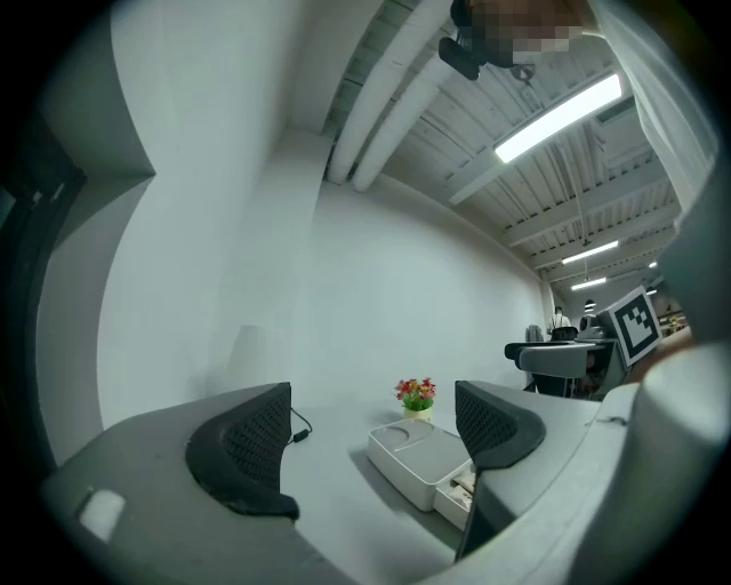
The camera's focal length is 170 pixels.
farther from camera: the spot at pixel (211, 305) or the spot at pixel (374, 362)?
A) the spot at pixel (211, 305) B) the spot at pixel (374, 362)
B
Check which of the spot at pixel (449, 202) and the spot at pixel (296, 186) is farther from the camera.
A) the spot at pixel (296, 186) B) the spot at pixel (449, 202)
B
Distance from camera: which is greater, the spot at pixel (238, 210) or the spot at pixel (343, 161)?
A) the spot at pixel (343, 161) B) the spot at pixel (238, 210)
A
